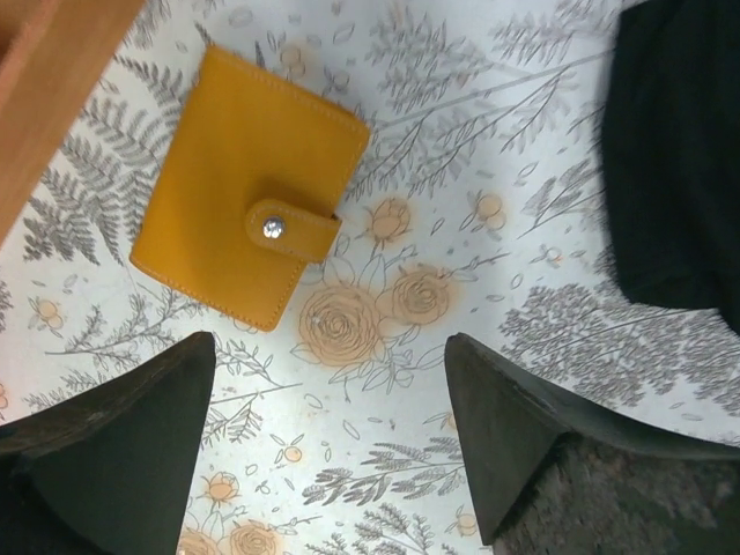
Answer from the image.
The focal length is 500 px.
Operator: ok so the point at (300,207) and the point at (354,434), which one is further away from the camera in this shot
Robot: the point at (354,434)
Operator: ok so the point at (179,261) and the point at (38,393), which one is further away from the camera in this shot
Robot: the point at (38,393)
Operator: Work out how far the point at (155,317) is from the camera's viewpoint.
Robot: roughly 24.7cm
Operator: Depth of the point at (146,121) from the viewer?
Robot: roughly 22.4cm
